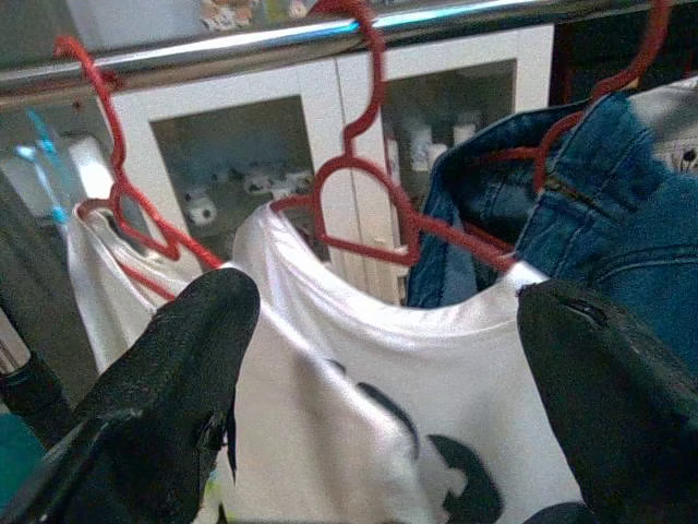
Weighing the spot at (86,293) against the spot at (10,102) for camera distance, the nearer is the spot at (10,102).
The direct distance between the spot at (602,237) and the spot at (521,166) works out to eight centimetres.
The photo places the spot at (57,64) at a depth of nineteen centimetres.
The camera's distance to the spot at (521,166) comes out to thirty centimetres.
Comparing how far the spot at (602,237) and the spot at (429,277) are from the camera, the nearer is the spot at (602,237).
The segment joining the spot at (10,102) and the spot at (161,504) has a length of twenty-two centimetres.
